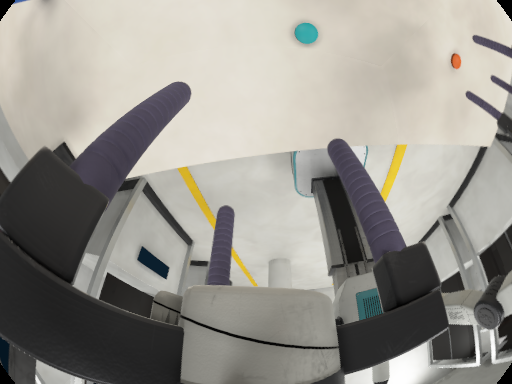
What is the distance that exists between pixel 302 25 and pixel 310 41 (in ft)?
0.09

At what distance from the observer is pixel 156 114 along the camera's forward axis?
0.203 ft

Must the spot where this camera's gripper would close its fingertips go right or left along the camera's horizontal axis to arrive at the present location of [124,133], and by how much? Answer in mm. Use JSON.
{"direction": "left", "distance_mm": 36}

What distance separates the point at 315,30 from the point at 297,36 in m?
0.03

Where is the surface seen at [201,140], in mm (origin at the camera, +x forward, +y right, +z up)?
(354, -110, 104)

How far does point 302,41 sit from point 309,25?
3.0 centimetres

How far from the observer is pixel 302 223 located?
6.608 feet

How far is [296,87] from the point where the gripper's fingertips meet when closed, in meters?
0.21

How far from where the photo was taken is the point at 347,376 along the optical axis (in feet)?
7.68

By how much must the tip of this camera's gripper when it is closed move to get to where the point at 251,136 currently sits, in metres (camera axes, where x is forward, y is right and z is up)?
(0.208, -0.003, 0.078)

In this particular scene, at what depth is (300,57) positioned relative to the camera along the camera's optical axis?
233 mm

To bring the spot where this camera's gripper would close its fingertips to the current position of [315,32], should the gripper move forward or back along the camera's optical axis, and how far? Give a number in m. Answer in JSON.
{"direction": "forward", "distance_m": 0.056}

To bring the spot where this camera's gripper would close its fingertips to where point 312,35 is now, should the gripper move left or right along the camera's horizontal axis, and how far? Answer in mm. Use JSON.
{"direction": "right", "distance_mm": 89}

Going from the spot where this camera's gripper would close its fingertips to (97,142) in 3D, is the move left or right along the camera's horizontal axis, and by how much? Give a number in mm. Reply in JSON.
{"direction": "left", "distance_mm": 40}

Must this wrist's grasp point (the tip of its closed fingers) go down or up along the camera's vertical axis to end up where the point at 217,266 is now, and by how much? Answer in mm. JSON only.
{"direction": "down", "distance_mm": 85}

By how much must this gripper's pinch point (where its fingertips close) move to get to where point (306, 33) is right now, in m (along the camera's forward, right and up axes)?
(0.058, 0.080, 0.205)

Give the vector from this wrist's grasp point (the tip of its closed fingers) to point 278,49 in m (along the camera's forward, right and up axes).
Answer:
(0.089, 0.040, 0.191)

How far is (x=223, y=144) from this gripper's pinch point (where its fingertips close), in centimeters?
24.0

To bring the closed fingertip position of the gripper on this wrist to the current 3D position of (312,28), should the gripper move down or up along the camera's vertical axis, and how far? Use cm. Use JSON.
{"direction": "up", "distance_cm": 21.3}

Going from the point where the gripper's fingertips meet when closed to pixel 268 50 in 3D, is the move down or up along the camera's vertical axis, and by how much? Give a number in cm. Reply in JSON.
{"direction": "up", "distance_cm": 19.0}
